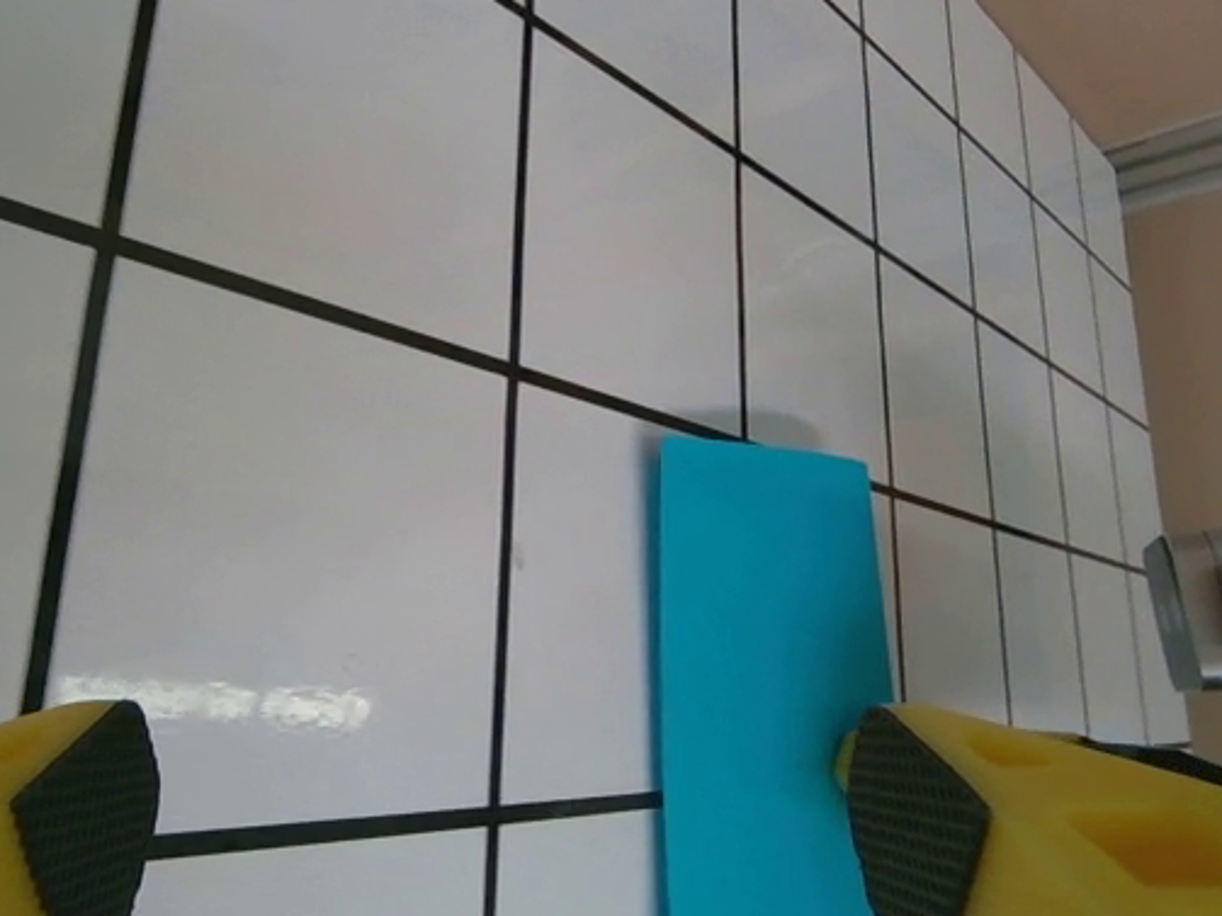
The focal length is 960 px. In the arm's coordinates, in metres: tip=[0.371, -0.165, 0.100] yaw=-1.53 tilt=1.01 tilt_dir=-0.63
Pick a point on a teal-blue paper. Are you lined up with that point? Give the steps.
Teal-blue paper: at (771, 591)
Where the gripper would land if lowered vertically: (113, 708)
Offset right in the picture ~ 0.188 m
Offset up in the picture ~ 0.026 m
Picture right, in the arm's axes = (cos(yaw), sin(yaw)) = (cos(-1.53), sin(-1.53)) = (0.041, -0.999)
Picture up, in the arm's axes = (-sin(yaw), cos(yaw)) = (0.999, 0.041)
Move = offset right * picture right + offset up * picture up = 0.188 * (0.041, -0.999) + 0.026 * (0.999, 0.041) = (0.034, -0.187) m
New position = tip + move = (0.371, -0.165) + (0.034, -0.187) = (0.405, -0.352) m
Length of the move = sqrt(0.034**2 + (-0.187)**2) = 0.190 m
Lined up (within 0.02 m)? 0.190 >= 0.02, so no
